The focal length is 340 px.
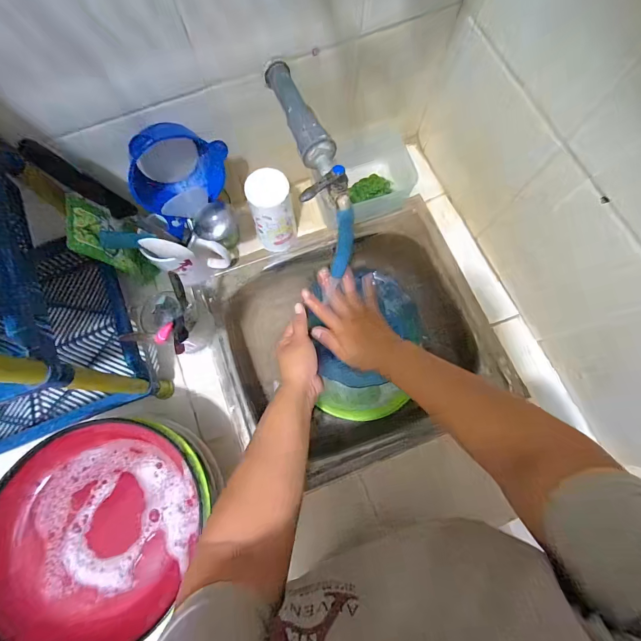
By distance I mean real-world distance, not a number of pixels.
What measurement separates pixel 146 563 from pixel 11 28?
0.542 meters

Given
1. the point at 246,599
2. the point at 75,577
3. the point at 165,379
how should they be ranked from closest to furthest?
the point at 246,599, the point at 75,577, the point at 165,379

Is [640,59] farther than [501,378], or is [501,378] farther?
[501,378]

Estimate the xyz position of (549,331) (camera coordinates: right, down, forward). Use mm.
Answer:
(350, 16, 515)

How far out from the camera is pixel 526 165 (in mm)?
440

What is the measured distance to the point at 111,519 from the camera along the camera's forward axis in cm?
37.8

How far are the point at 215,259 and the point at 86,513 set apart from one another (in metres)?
0.373

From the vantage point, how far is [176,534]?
0.374 metres

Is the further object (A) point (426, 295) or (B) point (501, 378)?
(A) point (426, 295)

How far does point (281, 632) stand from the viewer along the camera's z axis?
23.2cm

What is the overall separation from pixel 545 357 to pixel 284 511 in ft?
1.516

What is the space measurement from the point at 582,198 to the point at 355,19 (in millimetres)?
335

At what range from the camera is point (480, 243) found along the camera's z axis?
23.11 inches

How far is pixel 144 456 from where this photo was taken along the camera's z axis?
15.85 inches

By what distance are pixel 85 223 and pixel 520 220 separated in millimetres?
578

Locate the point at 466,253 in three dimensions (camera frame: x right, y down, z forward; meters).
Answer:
(0.255, -0.118, 0.589)

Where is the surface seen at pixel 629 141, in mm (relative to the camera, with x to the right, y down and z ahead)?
(293, -169, 319)

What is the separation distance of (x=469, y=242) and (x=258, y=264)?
37.2cm

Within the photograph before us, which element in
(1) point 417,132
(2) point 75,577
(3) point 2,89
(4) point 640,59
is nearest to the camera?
(4) point 640,59

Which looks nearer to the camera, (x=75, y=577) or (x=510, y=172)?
(x=75, y=577)

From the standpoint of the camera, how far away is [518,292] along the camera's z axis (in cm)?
54.6

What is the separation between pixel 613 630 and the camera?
0.597 ft

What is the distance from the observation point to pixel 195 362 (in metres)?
0.530
